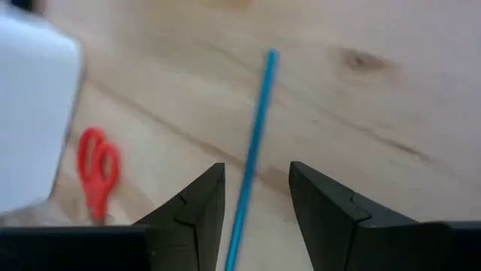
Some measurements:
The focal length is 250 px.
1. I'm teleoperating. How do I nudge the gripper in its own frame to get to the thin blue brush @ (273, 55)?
0.3 in to the right, 1.9 in up, 1.6 in forward.
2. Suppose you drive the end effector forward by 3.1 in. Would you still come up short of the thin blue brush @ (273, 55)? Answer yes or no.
No.
